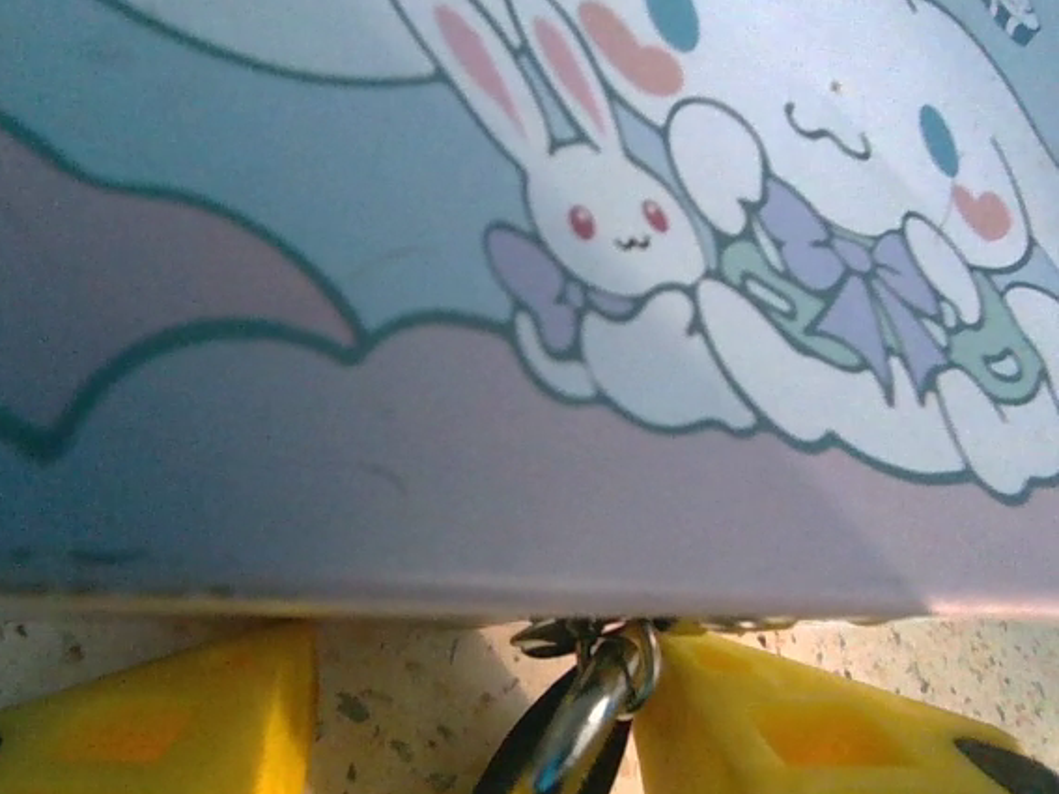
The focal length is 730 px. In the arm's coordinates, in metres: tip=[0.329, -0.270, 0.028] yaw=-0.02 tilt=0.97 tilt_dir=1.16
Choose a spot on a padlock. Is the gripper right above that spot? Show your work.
Padlock: pixel (570, 742)
Spot straight below the gripper: (418, 666)
Gap right in the picture ≈ 0.003 m
Gap up in the picture ≈ -0.009 m
Picture right, in the arm's axes = (cos(yaw), sin(yaw)) = (cos(-0.02), sin(-0.02)) = (1.000, -0.020)
Picture up, in the arm's axes = (-sin(yaw), cos(yaw)) = (0.020, 1.000)
Move = gap right * picture right + gap up * picture up = 0.003 * (1.000, -0.020) + (-0.009) * (0.020, 1.000) = (0.003, -0.009) m
Goal = tip + move = (0.329, -0.270) + (0.003, -0.009) = (0.332, -0.279) m
Distance to move = sqrt(0.003^2 + (-0.009)^2) = 0.009 m
Lined up (within 0.02 m)? 0.009 < 0.02, so yes
